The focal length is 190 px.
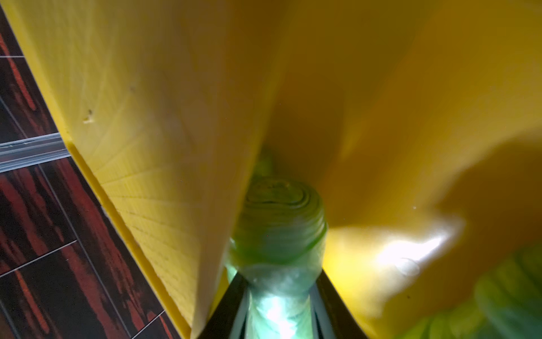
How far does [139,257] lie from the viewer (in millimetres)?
128

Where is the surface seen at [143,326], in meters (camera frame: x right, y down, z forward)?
(-0.288, 0.325, 0.417)

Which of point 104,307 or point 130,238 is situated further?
point 104,307

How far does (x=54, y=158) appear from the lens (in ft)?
1.33

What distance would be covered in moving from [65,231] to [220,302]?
51.7 centimetres

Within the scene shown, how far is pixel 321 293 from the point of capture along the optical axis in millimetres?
73

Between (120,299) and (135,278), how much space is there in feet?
0.13

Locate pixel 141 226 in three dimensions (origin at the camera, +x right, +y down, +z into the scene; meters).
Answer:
(-0.076, 0.031, 0.108)

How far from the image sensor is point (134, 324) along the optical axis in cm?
40.8

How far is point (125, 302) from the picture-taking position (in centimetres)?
40.9

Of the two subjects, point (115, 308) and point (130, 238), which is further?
point (115, 308)

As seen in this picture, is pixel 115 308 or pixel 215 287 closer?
pixel 215 287

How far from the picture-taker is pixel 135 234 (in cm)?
12.7

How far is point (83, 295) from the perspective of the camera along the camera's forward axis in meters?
0.38

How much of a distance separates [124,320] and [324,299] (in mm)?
536

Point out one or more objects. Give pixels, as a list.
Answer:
- green roll (278, 223)

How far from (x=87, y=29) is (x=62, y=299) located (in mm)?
528

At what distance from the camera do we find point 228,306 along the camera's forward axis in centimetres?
7.2
